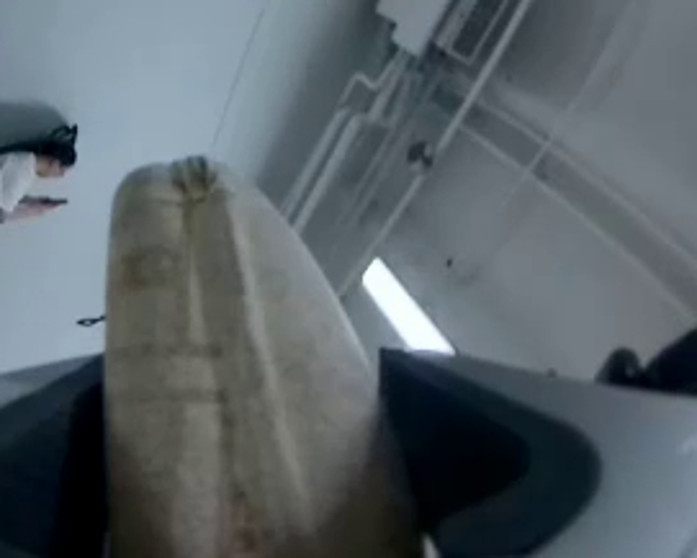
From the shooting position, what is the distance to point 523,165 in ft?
7.574

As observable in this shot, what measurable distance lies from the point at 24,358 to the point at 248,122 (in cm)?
307.5

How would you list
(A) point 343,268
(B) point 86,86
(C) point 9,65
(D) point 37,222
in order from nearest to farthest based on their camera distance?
(C) point 9,65, (B) point 86,86, (D) point 37,222, (A) point 343,268

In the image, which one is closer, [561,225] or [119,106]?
[119,106]

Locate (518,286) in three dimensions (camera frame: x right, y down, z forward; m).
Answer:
(1.099, 0.080, 2.601)

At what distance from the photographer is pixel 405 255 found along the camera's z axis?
10.544 ft

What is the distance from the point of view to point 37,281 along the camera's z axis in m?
2.361

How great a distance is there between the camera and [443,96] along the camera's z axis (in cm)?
249.6

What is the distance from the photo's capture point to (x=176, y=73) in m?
1.834

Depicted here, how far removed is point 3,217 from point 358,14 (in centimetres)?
248.5

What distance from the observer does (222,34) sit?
181.8cm

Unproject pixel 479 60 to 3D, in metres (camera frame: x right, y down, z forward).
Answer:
(0.800, -1.172, 1.986)

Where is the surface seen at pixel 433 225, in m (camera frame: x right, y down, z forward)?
(0.640, -0.387, 2.972)

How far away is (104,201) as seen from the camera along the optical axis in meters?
2.212

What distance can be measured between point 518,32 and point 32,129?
2.973 metres

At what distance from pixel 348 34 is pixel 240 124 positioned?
98.3 centimetres

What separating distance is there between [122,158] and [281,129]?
45.77 inches

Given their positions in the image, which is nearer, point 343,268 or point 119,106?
point 119,106

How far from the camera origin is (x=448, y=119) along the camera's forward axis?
8.219 feet

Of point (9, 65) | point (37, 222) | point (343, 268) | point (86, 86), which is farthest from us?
point (343, 268)

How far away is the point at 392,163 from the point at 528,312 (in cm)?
133.6

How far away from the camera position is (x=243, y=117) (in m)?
2.348
